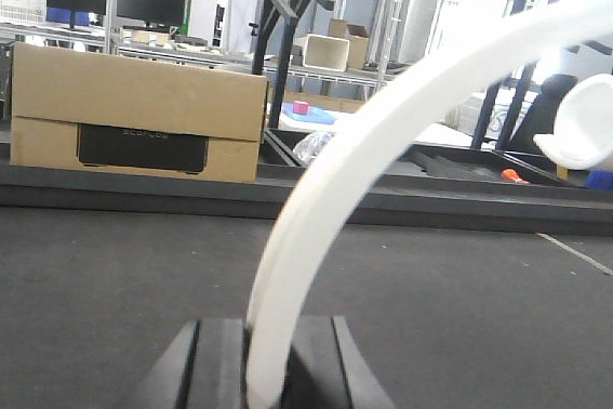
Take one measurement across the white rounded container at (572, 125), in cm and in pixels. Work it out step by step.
Actual size: about 30.8 cm
Endpoints: (572, 89), (572, 169)
Size in pixels = 169 - 89 = 80 px
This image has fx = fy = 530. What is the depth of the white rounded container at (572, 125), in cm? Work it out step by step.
Distance = focal length * actual size / size in pixels = 530 * 30.8 / 80 = 204.1 cm
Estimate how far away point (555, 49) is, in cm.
9.1
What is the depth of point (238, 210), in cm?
109.1
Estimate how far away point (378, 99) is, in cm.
9.4
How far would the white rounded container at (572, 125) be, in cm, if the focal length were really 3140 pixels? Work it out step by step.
Distance = focal length * actual size / size in pixels = 3140 * 30.8 / 80 = 1208.9 cm
